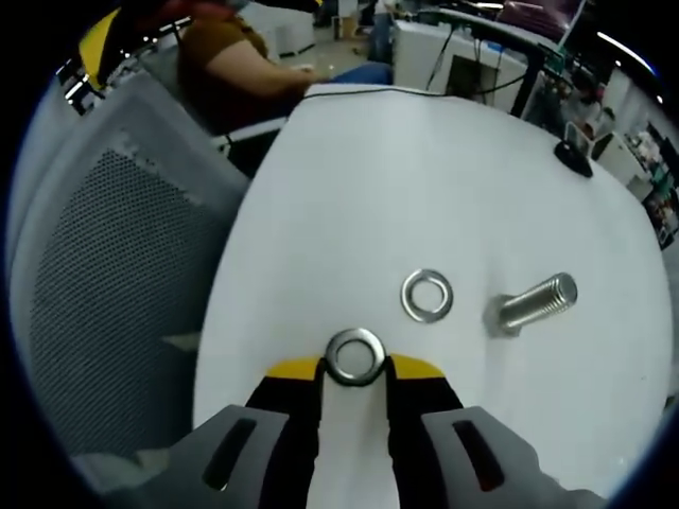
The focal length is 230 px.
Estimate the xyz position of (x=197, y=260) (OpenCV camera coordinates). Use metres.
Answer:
(-0.134, 0.001, 0.170)

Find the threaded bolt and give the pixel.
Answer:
(534, 299)

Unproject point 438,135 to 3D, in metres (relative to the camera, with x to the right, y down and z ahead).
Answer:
(0.106, -0.144, 0.217)

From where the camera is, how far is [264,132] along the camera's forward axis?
1.440 feet

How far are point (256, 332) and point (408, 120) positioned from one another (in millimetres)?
274

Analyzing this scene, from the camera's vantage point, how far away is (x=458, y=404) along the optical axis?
0.195 feet

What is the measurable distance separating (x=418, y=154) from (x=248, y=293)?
198mm

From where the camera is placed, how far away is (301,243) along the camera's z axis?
0.160 metres

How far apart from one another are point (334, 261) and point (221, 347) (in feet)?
0.329

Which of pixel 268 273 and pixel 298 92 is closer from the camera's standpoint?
pixel 268 273

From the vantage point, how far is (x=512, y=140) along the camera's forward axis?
0.225 metres

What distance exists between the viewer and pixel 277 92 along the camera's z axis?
16.37 inches

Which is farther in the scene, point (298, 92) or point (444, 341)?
point (298, 92)

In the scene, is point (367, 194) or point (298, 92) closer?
point (367, 194)

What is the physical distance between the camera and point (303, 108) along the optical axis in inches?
9.93

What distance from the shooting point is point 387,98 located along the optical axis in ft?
0.855

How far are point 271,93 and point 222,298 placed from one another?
51.1 centimetres

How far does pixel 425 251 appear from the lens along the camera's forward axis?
0.153 metres
